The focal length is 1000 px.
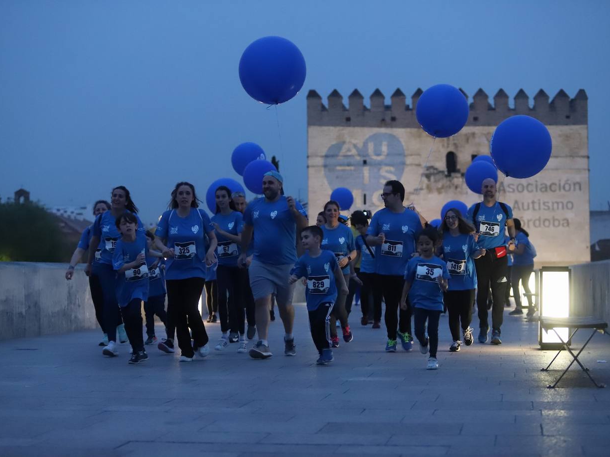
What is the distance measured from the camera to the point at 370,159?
221ft

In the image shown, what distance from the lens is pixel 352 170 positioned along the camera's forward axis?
66.9 meters

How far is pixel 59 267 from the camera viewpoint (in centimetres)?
1454

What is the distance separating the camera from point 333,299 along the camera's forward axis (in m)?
9.35

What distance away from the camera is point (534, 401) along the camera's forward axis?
6581 millimetres

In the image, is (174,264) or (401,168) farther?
(401,168)

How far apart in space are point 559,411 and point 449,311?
14.7 ft

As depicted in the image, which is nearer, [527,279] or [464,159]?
[527,279]

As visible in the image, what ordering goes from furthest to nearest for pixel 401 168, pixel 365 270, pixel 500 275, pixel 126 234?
1. pixel 401 168
2. pixel 365 270
3. pixel 500 275
4. pixel 126 234

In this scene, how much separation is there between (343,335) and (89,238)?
3251 mm

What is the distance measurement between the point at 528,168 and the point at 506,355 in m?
3.70

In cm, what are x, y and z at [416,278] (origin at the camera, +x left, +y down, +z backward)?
(-103, 46, -929)

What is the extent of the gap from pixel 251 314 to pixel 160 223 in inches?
88.5

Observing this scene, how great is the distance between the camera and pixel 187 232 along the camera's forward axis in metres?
9.61

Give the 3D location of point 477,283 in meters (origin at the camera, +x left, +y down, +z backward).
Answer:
(-1.94, 0.62, -11.31)

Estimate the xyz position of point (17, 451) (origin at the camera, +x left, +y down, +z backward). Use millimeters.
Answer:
(1442, 1118, -5011)

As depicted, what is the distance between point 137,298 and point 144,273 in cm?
25

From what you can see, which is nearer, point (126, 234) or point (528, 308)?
point (126, 234)

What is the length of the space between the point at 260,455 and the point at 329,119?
2494 inches

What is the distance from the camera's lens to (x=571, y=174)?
68342 mm

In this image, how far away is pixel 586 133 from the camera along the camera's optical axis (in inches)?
2701

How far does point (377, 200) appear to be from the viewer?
6637 cm

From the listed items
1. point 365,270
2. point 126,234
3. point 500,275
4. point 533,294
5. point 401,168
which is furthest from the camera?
point 401,168
